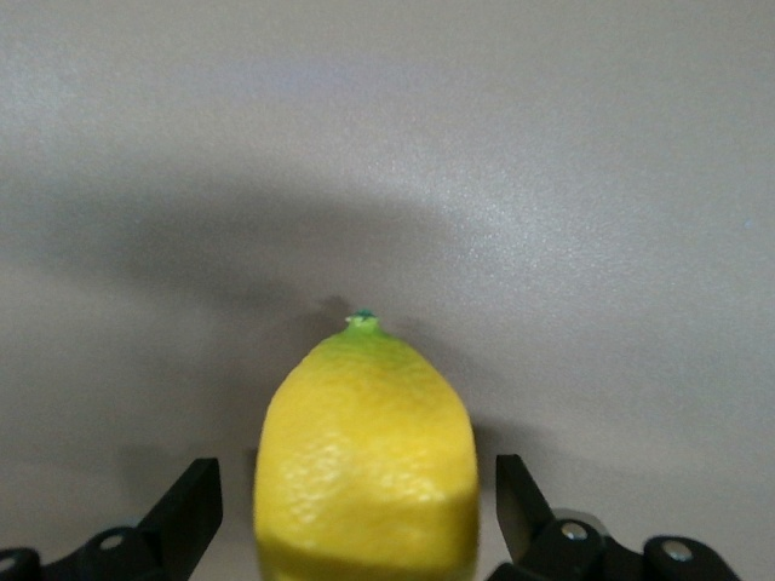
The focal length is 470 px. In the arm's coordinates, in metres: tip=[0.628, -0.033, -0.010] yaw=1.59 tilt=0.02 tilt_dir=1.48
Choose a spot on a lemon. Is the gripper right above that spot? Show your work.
Lemon: pixel (367, 489)
Going straight down, the gripper lands at: (359, 462)
Offset right in the image: about 0.004 m
Offset up in the image: about 0.026 m (measured parallel to the ground, though from here the point appears below the landing spot)
Image right, in the arm's axes = (cos(yaw), sin(yaw)) = (cos(1.59), sin(1.59)) = (-0.019, 1.000)
Image up, in the arm's axes = (-sin(yaw), cos(yaw)) = (-1.000, -0.019)
Move = offset right * image right + offset up * image up = 0.004 * (-0.019, 1.000) + 0.026 * (-1.000, -0.019) = (-0.026, 0.004) m
Target = tip + move = (0.628, -0.033) + (-0.026, 0.004) = (0.602, -0.029) m
Distance to move = sqrt((-0.026)^2 + 0.004^2) = 0.026 m
Lined up (within 0.02 m)? 0.026 >= 0.02, so no
